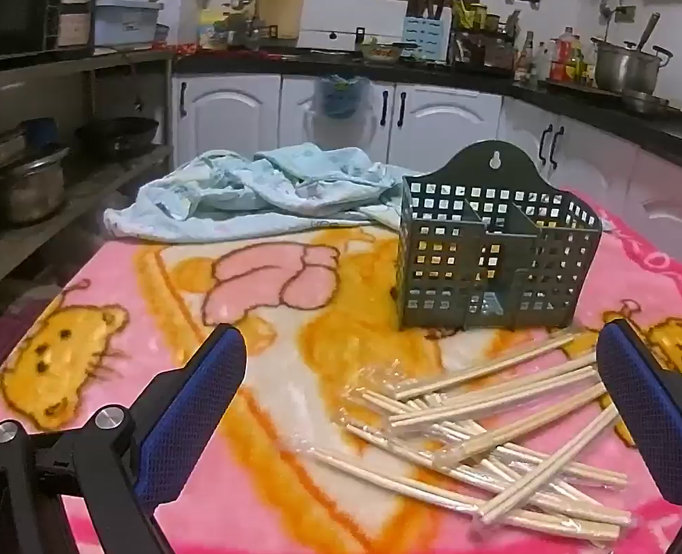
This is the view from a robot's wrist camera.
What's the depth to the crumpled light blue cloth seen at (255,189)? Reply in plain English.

The range from the camera to the crumpled light blue cloth seen at (255,189) is 57.1 cm.

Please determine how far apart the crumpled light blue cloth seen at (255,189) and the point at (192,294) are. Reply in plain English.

As the crow flies, the crumpled light blue cloth seen at (255,189) to the point at (192,294) is 21.1 cm.

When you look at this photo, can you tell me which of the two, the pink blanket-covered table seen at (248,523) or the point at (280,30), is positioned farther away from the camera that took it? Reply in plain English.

Between the pink blanket-covered table seen at (248,523) and the point at (280,30), the one lying at greater depth is the point at (280,30).

